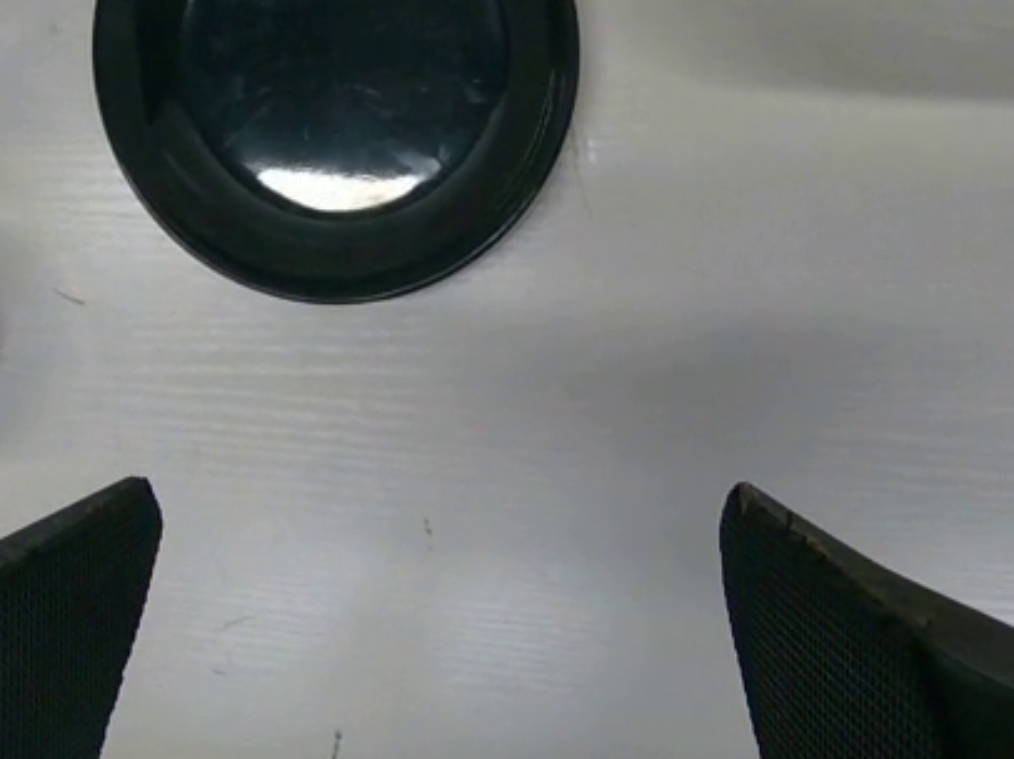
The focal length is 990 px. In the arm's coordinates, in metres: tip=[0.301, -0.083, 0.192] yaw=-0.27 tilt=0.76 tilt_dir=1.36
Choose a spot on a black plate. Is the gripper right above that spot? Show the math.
Black plate: pixel (335, 16)
Going straight down, the gripper lands at: (486, 371)
Gap right in the picture ≈ -0.047 m
Gap up in the picture ≈ 0.113 m
Picture right, in the arm's axes = (cos(yaw), sin(yaw)) = (cos(-0.27), sin(-0.27)) = (0.964, -0.267)
Picture up, in the arm's axes = (-sin(yaw), cos(yaw)) = (0.267, 0.964)
Move = gap right · picture right + gap up · picture up = -0.047 · (0.964, -0.267) + 0.113 · (0.267, 0.964) = (-0.015, 0.121) m
Target = tip + move = (0.301, -0.083) + (-0.015, 0.121) = (0.286, 0.038) m
Length of the move = √((-0.015)² + 0.121²) = 0.122 m
Lined up (within 0.02 m)? 0.122 ≥ 0.02, so no
